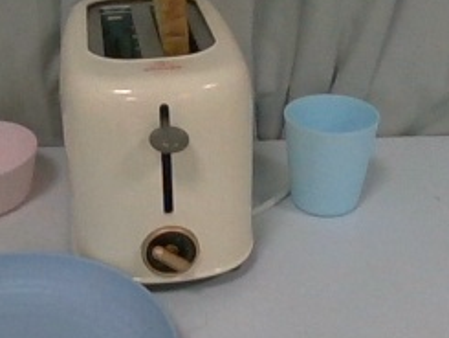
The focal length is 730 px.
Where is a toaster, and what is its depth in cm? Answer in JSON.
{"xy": [158, 125], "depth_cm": 46.0}
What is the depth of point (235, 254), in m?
0.524
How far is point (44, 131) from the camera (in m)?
0.713
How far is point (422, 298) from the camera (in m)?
0.523
